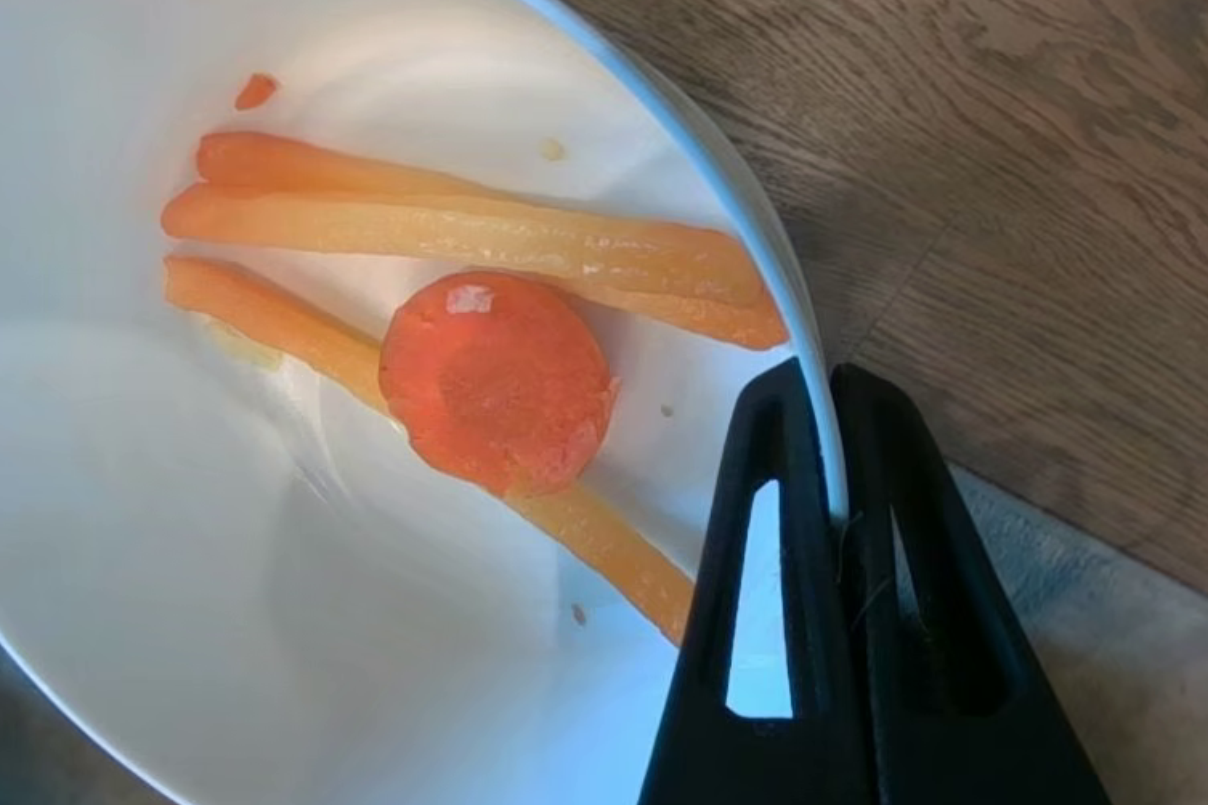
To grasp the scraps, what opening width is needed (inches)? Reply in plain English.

The estimated width of the scraps is 1.2 inches.

